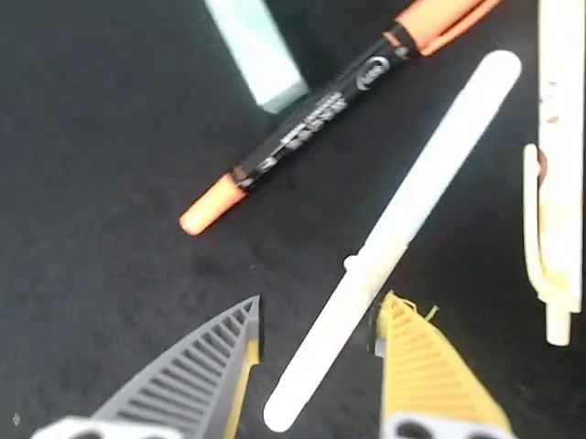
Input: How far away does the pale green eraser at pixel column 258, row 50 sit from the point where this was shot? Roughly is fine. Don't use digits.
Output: one hundred forty-seven millimetres
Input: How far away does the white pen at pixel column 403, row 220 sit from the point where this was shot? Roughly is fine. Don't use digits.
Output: one hundred thirty-eight millimetres
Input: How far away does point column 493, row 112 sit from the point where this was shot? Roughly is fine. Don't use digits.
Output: one hundred twenty-nine millimetres
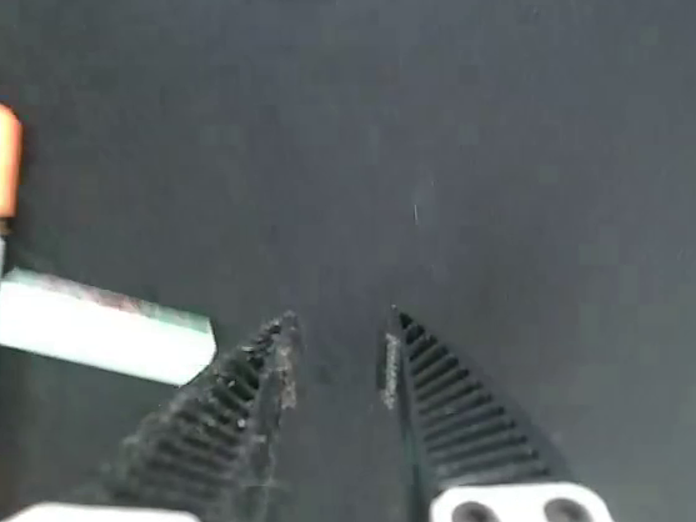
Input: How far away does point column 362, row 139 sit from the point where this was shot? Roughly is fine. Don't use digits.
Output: one hundred eighty-seven millimetres
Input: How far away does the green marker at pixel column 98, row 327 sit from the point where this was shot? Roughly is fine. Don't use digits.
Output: one hundred seventy-three millimetres
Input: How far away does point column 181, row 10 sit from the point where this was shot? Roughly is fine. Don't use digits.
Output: one hundred sixty-one millimetres
